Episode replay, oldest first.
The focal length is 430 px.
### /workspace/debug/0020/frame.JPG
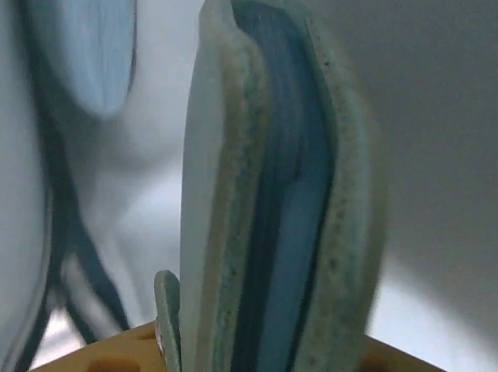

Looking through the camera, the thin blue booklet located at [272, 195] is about 5.3cm away.
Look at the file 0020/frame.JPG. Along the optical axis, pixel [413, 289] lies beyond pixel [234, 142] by 10.4cm.
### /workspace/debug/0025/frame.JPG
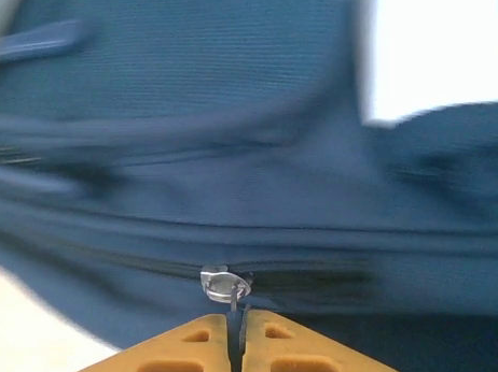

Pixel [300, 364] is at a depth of 7.2cm.
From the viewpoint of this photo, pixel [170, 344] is 7.6cm away.
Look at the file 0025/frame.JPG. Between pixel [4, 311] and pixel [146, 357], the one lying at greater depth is pixel [4, 311].
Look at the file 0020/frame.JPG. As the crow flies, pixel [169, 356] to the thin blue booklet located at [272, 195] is 3.7cm.
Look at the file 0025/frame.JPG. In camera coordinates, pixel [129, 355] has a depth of 7.2cm.
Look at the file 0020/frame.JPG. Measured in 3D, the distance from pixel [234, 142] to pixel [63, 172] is 23.5cm.
